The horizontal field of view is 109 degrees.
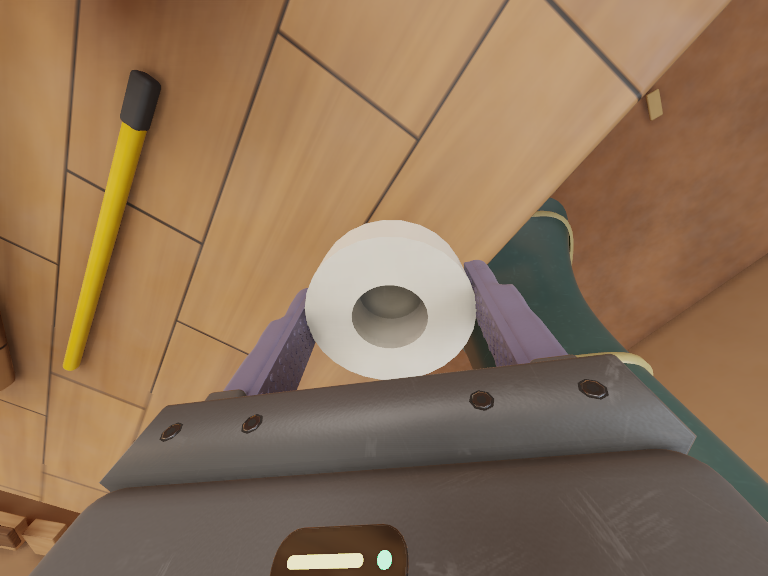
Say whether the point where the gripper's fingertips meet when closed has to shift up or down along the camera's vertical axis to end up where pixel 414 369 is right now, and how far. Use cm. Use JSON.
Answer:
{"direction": "down", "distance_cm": 4.1}

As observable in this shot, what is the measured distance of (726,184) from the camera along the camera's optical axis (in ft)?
2.91

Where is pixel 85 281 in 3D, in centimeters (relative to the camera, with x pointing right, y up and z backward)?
(-22.4, 0.5, -20.8)

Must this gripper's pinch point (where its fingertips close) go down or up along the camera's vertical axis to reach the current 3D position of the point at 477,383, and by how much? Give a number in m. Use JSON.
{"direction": "down", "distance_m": 0.019}

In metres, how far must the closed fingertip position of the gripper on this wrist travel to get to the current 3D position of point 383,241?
0.04

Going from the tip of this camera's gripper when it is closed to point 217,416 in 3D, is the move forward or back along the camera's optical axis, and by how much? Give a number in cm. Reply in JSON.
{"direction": "back", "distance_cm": 8.6}

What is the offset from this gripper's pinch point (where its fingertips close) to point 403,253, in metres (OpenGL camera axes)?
(0.005, 0.016, 0.038)

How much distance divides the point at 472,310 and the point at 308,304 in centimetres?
7.5

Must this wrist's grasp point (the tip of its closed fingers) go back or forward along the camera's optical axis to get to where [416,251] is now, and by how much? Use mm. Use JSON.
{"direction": "back", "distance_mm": 39}

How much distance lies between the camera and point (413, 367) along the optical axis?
0.473 feet

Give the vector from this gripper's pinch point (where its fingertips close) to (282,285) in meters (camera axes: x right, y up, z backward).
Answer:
(-0.082, 0.003, -0.061)

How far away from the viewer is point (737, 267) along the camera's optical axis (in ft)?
3.33

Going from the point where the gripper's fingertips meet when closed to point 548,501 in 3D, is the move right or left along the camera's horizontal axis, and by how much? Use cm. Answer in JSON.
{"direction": "right", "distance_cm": 2.0}

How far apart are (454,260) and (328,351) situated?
77 mm

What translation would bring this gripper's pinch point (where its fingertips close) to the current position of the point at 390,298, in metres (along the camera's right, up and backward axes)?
(0.000, -0.004, -0.003)

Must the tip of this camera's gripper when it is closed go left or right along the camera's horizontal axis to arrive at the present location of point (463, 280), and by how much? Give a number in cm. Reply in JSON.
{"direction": "right", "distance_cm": 3.1}

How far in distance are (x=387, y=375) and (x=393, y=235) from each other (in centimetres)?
7.6

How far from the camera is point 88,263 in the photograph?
0.20 metres

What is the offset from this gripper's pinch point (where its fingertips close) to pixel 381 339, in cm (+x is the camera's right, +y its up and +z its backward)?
(-0.5, -2.5, 0.9)

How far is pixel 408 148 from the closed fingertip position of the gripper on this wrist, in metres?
0.09
